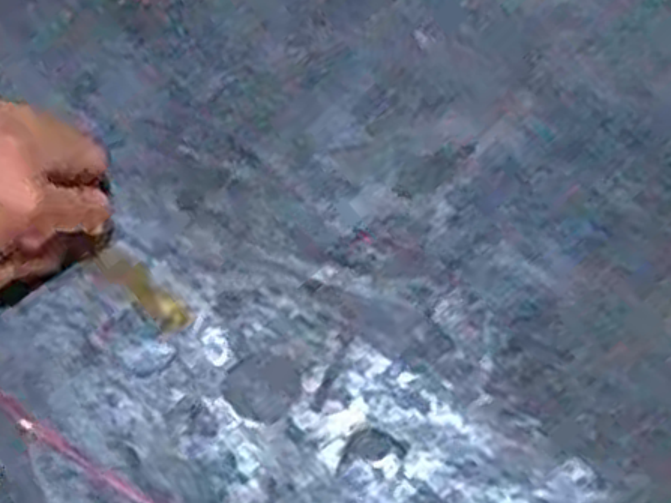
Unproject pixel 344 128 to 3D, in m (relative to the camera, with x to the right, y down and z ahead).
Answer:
(0.004, -0.070, 0.581)

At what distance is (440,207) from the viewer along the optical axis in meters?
0.58

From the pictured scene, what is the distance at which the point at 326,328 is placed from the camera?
1.778 feet

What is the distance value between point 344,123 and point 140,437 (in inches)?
8.18

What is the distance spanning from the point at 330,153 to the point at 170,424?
0.17 m

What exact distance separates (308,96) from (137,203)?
0.12 meters

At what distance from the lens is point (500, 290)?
1.841ft

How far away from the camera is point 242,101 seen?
57.6 cm

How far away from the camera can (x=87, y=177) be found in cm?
47.4

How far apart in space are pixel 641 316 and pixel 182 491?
25.7cm

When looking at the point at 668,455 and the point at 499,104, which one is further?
the point at 499,104

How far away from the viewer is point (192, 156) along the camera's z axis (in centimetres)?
55.8

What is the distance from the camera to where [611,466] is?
0.53 meters

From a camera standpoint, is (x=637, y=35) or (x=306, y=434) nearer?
(x=306, y=434)

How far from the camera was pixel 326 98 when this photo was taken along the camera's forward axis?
58.2 centimetres

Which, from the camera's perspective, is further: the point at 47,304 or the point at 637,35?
the point at 637,35

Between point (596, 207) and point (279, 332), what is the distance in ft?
0.62

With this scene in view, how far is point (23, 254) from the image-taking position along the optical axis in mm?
475

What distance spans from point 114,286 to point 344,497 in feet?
0.53

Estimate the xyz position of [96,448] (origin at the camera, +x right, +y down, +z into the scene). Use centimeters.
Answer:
(-12.5, 10.3, 52.5)

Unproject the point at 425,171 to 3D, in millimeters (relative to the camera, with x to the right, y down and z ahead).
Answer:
(50, -45, 581)
